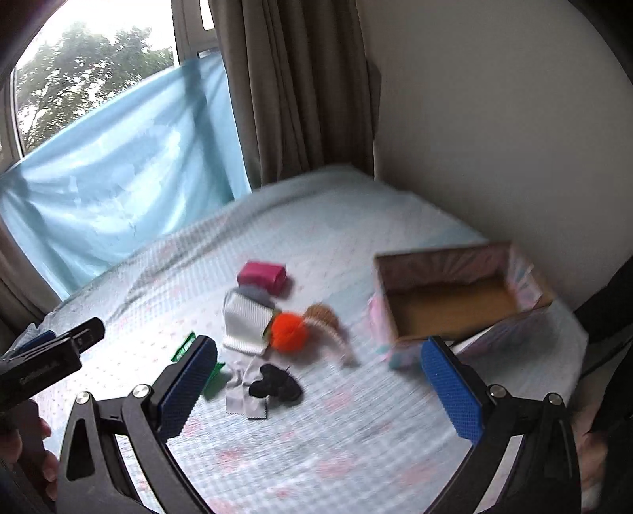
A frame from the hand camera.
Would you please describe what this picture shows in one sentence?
Gripper jaws with blue pads are held over a pale checked cloth by a curtained window, with a small pile of colourful hair accessories and an open box lying on it.
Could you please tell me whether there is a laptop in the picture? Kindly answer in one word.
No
How do pixel 184,211 and pixel 137,375 compare, which is closer to the camera?
pixel 137,375
whether the box at pixel 455,305 is farther from the viewer than pixel 228,199
no
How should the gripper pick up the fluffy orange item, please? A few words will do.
Squeeze it gently from both sides.
